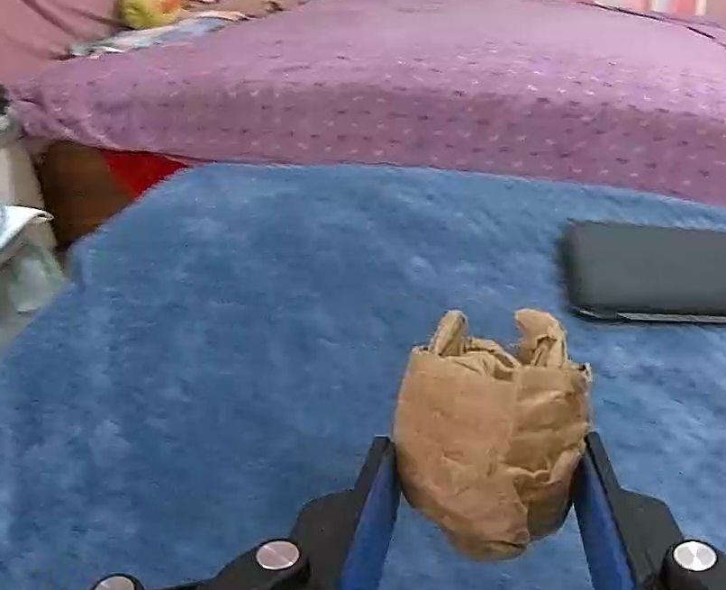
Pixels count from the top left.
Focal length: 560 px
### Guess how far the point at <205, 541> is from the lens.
About 0.202 m

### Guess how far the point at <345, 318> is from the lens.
About 0.305 m

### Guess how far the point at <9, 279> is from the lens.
About 0.610 m

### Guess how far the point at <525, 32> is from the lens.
About 1.232 m

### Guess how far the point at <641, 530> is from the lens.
About 0.074 m

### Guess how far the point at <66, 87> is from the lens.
About 1.144 m

